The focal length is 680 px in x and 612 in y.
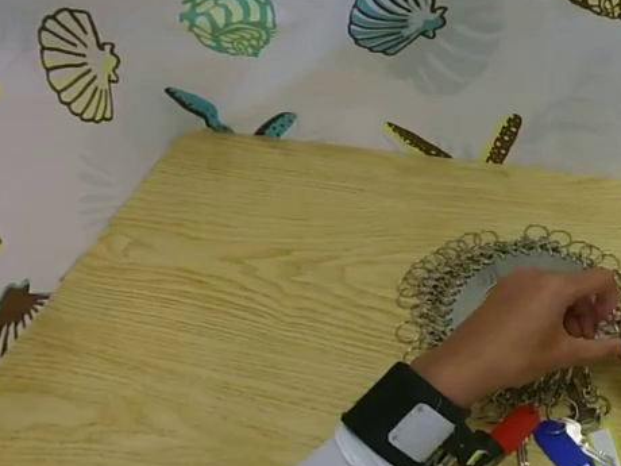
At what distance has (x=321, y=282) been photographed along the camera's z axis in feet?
2.01

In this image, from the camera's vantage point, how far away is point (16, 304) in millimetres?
627

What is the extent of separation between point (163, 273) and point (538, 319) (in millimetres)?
367

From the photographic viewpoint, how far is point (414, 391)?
1.314ft

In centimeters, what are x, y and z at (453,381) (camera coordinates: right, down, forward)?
(8.5, 9.9, 40.1)

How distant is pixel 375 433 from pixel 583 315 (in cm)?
18.3

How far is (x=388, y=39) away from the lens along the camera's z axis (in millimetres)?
570

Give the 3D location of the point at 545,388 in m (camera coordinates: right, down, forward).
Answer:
(0.172, 0.129, 0.481)

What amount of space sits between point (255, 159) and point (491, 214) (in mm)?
265

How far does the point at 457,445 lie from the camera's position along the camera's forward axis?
16.12 inches

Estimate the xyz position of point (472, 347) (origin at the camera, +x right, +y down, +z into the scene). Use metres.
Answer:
(0.098, 0.079, 0.408)

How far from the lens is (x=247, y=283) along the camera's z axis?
2.065 ft

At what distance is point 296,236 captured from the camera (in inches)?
25.68

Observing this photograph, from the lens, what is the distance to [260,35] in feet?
2.13

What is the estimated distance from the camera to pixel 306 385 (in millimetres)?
543
